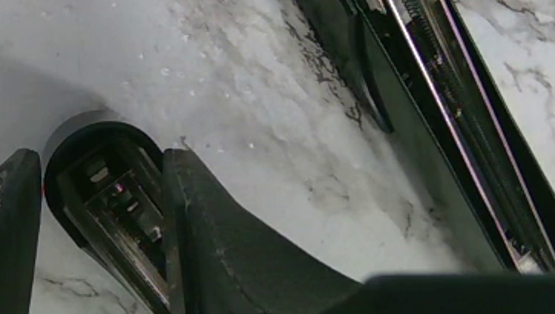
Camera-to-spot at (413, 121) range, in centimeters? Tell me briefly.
Estimated at 18.0 centimeters.
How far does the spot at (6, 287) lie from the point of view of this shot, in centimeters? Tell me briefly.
9.7 centimeters or so.
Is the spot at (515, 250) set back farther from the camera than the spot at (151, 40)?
yes
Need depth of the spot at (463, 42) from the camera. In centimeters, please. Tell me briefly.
Close to 16.9 centimeters.
